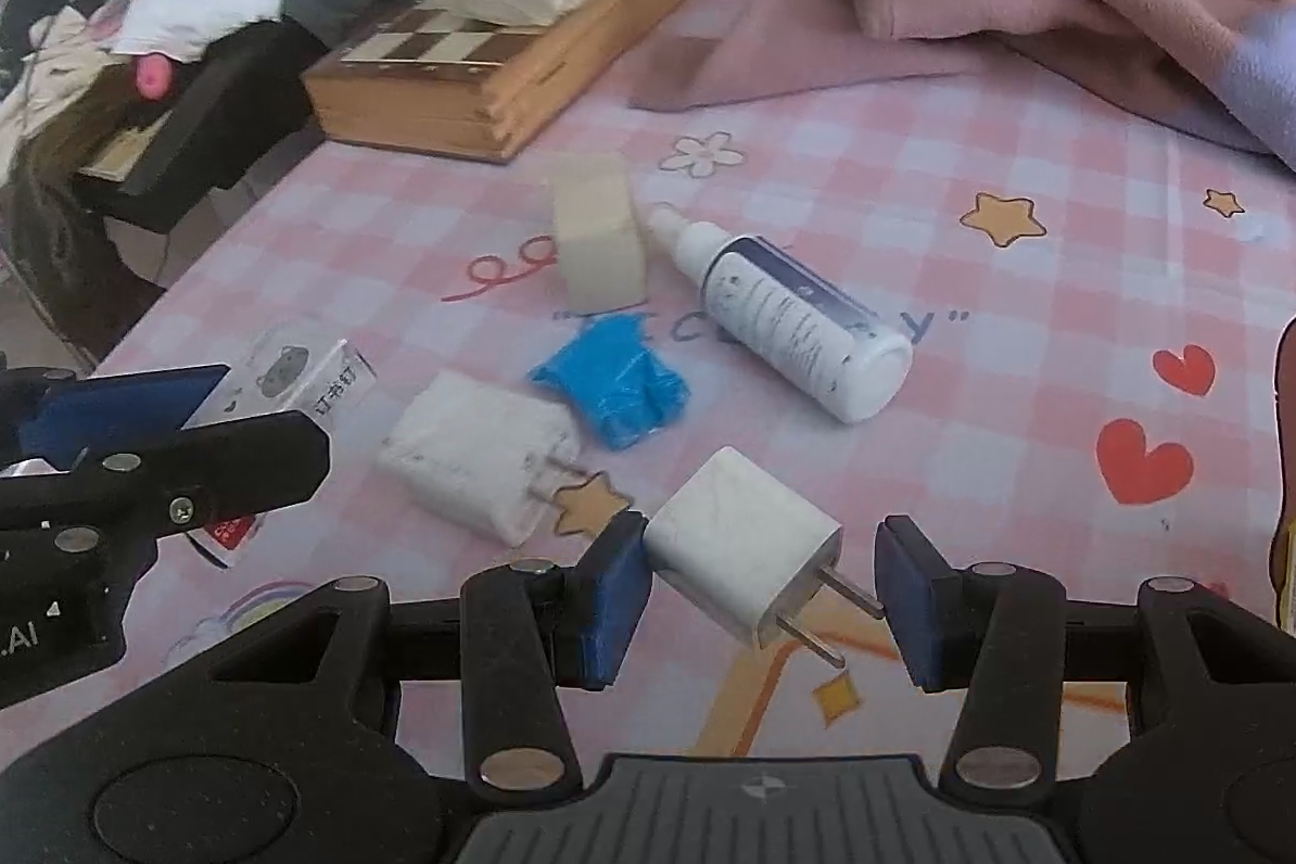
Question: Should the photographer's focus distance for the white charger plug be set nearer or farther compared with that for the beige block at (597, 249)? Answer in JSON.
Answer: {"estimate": "nearer"}

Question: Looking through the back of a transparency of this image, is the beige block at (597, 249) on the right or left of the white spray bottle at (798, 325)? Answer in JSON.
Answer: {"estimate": "right"}

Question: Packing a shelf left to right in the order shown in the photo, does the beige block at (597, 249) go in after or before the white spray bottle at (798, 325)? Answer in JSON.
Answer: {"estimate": "before"}

